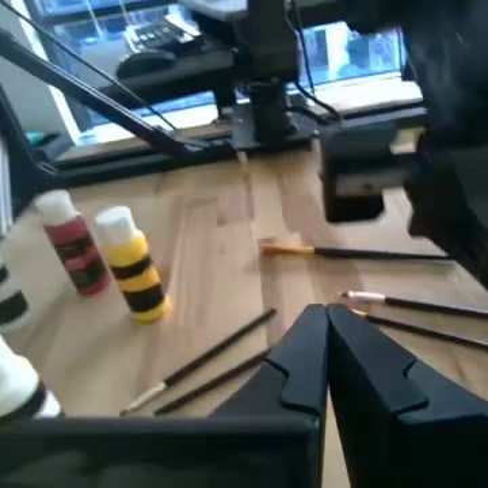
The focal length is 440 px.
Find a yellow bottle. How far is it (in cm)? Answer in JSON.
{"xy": [124, 243], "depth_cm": 33.7}
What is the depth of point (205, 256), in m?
0.447
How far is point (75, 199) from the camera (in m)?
0.600
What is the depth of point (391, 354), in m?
0.075
